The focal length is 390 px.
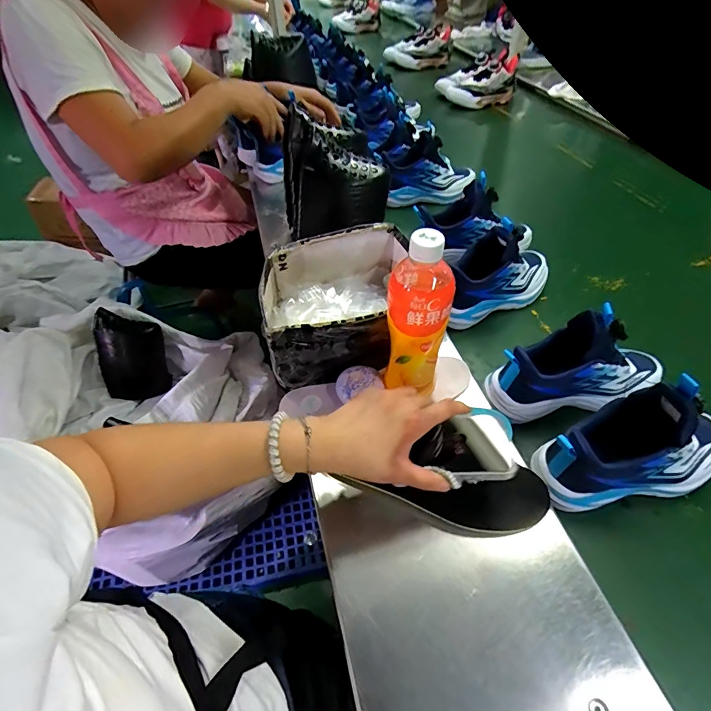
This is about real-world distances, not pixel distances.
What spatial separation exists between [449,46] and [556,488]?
5.524ft

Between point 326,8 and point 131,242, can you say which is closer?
point 131,242

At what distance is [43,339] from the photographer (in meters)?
0.982

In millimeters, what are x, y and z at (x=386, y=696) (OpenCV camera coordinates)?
(25, 274, 317)

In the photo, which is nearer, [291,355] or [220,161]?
[291,355]

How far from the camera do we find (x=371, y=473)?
1.118ft

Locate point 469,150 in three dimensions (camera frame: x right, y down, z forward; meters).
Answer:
(0.301, -0.540, 1.038)

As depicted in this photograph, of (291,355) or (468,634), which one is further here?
(291,355)

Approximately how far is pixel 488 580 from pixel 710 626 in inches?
8.29

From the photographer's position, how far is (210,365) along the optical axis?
984 millimetres

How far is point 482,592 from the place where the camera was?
36.0cm

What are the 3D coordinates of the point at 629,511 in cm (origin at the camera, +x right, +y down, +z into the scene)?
(30.1, 17.2, 43.3)

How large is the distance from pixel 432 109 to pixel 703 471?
1.257 m

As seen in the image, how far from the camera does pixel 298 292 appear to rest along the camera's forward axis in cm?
53.7

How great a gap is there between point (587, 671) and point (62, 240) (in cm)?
231.5

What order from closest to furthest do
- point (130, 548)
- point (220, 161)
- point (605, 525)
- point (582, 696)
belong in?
1. point (582, 696)
2. point (605, 525)
3. point (130, 548)
4. point (220, 161)

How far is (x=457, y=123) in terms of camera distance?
46.65 inches

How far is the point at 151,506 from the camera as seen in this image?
32.8 centimetres

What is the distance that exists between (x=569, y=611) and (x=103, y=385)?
1.082 meters

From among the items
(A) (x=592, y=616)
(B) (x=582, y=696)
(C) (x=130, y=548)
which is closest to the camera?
(B) (x=582, y=696)

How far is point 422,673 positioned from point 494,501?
0.533 ft

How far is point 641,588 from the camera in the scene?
391 mm

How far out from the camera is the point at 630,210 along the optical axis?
901 mm
